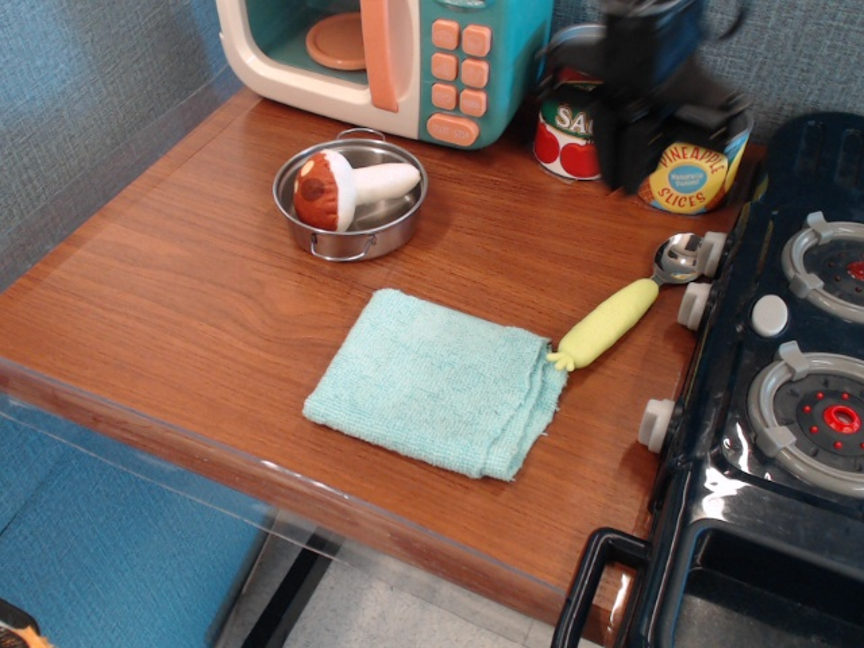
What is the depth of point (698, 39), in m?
0.387
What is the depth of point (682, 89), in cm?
37.6
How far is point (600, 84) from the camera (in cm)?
39.1
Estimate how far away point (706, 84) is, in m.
0.375
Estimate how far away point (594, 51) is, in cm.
40.4
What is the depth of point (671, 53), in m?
0.368
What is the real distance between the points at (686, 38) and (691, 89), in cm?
2.4
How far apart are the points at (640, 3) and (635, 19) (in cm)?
0.8
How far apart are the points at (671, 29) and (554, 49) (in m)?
0.069
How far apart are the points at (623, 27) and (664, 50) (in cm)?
2.1
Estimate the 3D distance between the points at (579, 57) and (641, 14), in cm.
6.5
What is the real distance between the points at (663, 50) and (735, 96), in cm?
3.9
